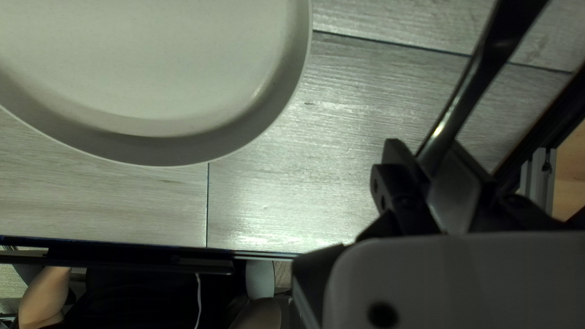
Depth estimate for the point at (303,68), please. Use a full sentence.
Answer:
The estimated depth of the point at (303,68) from the camera is 24.2 centimetres.
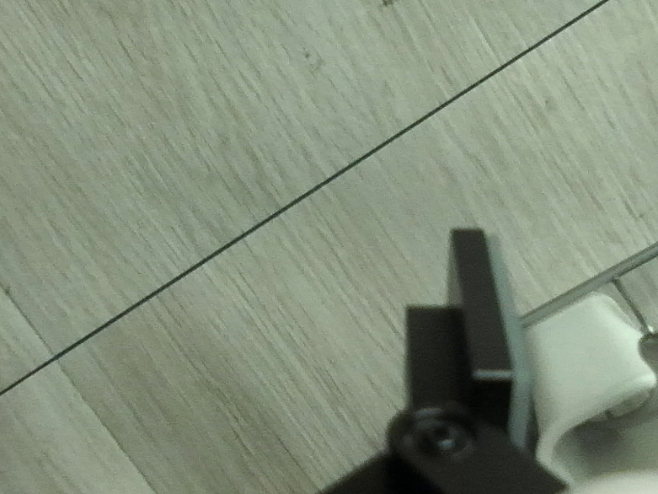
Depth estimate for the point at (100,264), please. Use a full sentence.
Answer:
The estimated depth of the point at (100,264) from the camera is 33.2 centimetres.
